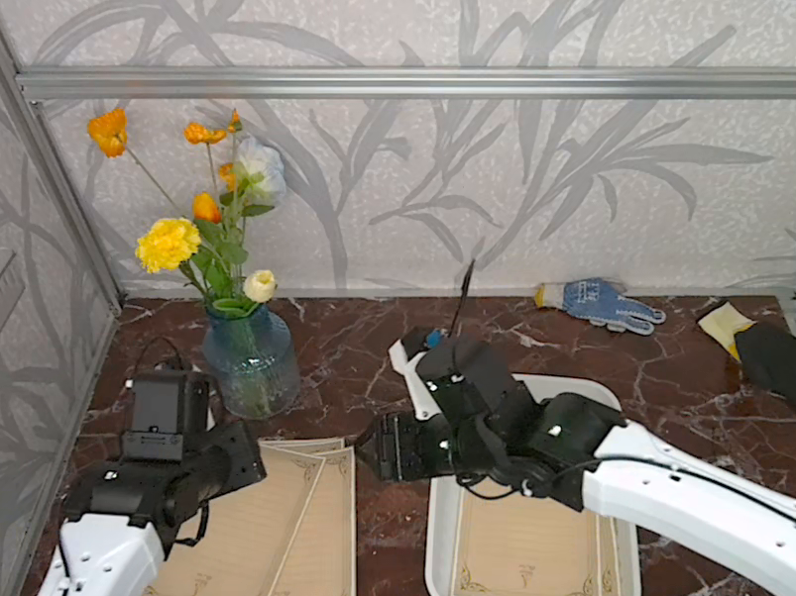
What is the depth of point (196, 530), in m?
0.696
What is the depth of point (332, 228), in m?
1.174
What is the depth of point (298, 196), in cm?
112.5
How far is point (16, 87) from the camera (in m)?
0.943
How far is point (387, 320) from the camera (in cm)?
120.4
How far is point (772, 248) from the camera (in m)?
1.213
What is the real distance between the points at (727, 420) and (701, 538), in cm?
62.5
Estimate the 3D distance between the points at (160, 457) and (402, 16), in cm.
62.9
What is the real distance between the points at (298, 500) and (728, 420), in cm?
63.3
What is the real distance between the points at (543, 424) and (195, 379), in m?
0.300
